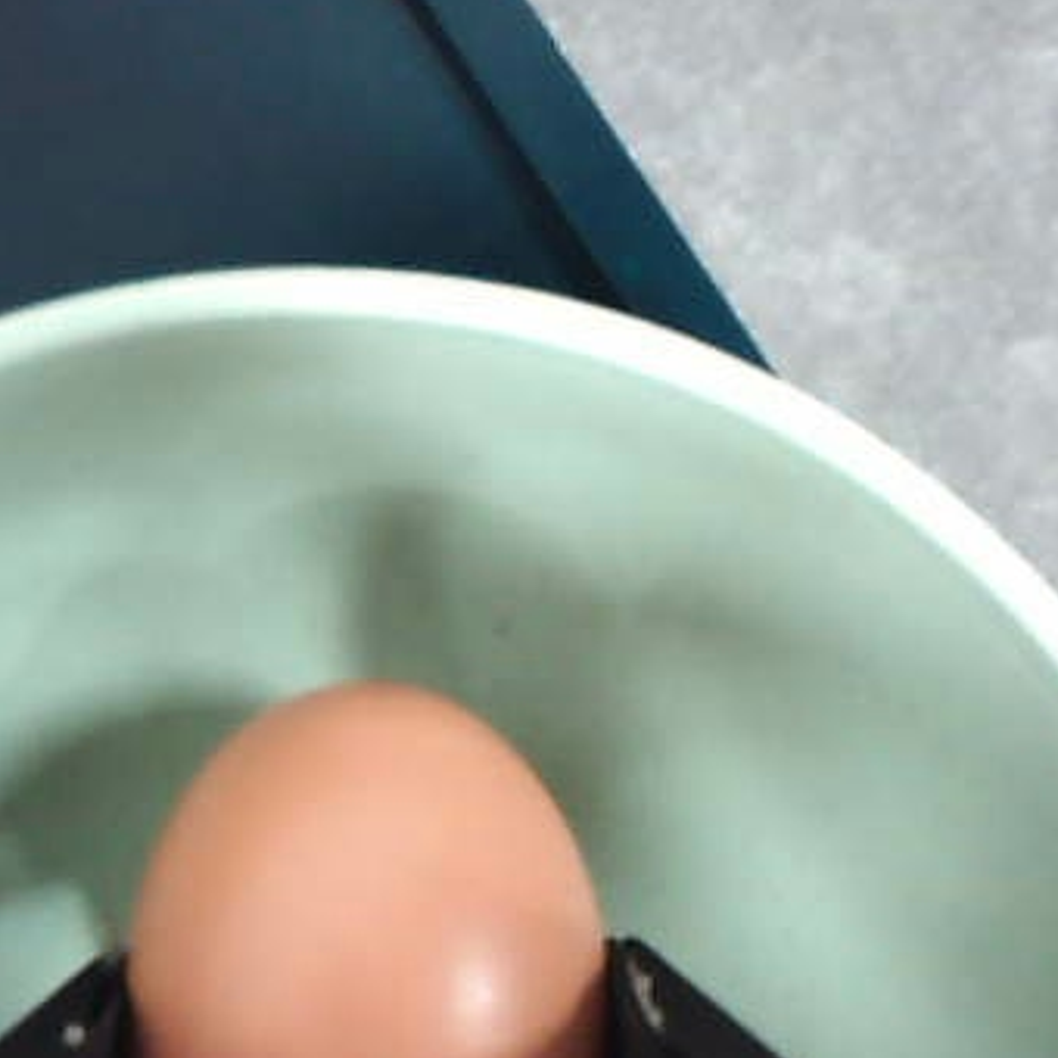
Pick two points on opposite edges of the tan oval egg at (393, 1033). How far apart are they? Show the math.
Actual span ≈ 3.8 cm
Edge pixels: (138, 1033), (599, 1033)
Apparent span = 599 − 138 = 461 px
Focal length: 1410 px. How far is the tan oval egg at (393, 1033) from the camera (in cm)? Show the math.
Distance = focal length × actual span / apparent span = 1410 × 3.8 / 461 = 11.6 cm
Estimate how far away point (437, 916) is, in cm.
11.1
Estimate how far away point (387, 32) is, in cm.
15.7
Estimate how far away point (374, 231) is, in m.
0.16
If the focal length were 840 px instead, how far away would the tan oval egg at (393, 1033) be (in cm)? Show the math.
Distance = focal length × actual span / apparent span = 840 × 3.8 / 461 = 6.9 cm
